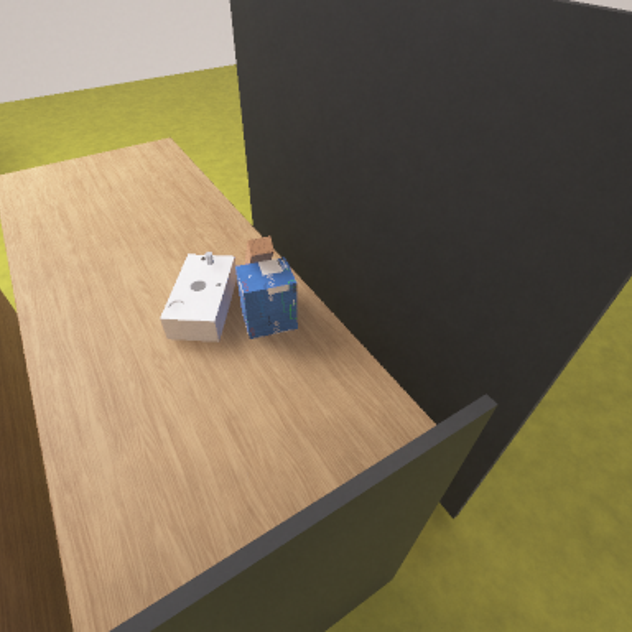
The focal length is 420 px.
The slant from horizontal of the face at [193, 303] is 1 deg.
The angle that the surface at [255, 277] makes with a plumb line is 90 deg.
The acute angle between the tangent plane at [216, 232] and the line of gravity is 90 deg.
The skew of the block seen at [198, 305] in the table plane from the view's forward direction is 2 deg.
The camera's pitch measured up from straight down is 45 deg.
